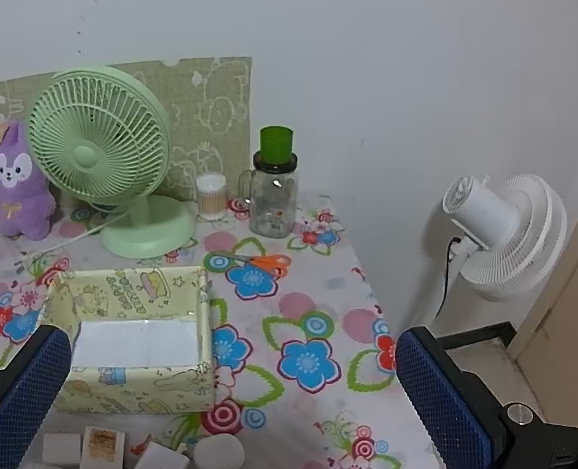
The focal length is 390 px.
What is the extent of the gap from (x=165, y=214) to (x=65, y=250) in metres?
0.196

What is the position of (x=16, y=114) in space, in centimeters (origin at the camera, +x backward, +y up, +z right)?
(-58.2, 22.8, -51.0)

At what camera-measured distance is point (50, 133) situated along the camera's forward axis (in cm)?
42.6

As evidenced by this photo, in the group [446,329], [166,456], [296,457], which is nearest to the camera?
[166,456]

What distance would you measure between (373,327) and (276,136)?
320 mm

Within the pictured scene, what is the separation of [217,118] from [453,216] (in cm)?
50.6

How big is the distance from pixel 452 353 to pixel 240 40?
132.3 centimetres

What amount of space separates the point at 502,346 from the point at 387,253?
2.873ft

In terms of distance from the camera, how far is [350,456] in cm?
38.3

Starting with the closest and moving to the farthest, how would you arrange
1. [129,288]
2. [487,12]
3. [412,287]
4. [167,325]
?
[129,288]
[167,325]
[487,12]
[412,287]

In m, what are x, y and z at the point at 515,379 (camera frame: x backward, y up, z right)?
(-1.274, -0.565, 0.906)

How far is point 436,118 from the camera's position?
77.7cm

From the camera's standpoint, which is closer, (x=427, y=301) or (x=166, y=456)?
(x=166, y=456)

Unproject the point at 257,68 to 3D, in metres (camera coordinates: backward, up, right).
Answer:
(-0.646, 0.294, -0.049)

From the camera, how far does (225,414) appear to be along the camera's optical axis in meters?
0.414

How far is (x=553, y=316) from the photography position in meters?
1.142

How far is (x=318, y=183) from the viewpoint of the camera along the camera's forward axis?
815 millimetres

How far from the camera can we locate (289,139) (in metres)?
0.591

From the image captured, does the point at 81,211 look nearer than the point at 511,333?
Yes

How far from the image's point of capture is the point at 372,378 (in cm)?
47.0

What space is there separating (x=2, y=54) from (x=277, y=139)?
52.8 cm

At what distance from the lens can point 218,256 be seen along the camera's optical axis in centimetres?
63.6

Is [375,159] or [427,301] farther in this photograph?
[427,301]
